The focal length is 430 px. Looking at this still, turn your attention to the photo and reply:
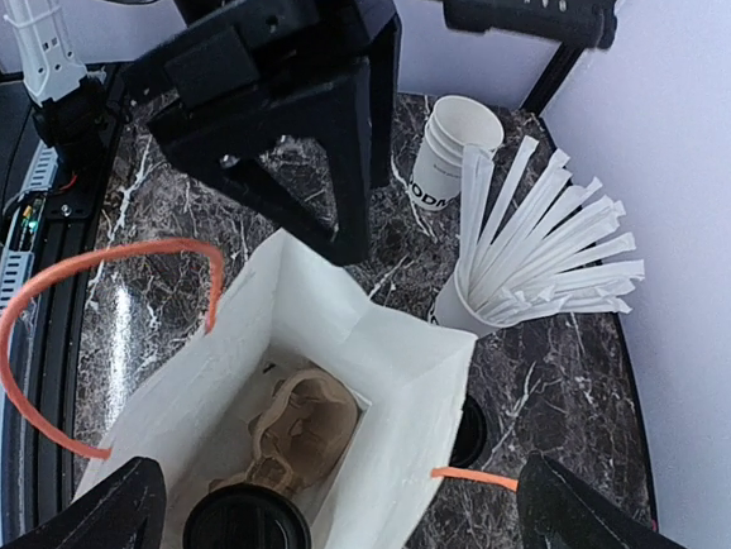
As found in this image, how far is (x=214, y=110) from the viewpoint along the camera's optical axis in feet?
0.361

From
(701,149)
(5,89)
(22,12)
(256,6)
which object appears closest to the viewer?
(256,6)

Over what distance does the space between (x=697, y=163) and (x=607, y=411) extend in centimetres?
35.2

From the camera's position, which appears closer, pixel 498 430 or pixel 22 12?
pixel 22 12

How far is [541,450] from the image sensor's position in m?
0.463

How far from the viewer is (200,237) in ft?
1.573

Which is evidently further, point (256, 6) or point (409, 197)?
point (409, 197)

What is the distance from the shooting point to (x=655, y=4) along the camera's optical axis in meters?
0.462

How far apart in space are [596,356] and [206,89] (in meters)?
0.591

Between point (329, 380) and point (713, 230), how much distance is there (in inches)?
19.87

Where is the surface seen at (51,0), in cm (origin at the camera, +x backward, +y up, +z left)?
(-27.1, 25.6, 28.9)

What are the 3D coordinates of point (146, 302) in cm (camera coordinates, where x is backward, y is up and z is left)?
(-43.0, -3.2, 23.9)

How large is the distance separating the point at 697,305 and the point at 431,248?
0.374 m

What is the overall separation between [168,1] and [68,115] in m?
0.273

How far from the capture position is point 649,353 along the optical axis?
0.534 m

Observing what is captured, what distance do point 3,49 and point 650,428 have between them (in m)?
1.177

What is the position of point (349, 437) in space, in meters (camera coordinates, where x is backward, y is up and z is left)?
(-0.396, -0.156, 0.014)

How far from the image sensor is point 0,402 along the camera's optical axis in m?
0.334

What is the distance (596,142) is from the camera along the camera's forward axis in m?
0.635

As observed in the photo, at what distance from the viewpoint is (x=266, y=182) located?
14.0 centimetres

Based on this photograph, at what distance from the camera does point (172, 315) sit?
0.433 m

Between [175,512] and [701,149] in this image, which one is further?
[701,149]

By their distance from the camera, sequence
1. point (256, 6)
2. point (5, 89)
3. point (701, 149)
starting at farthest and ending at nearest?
point (5, 89) → point (701, 149) → point (256, 6)
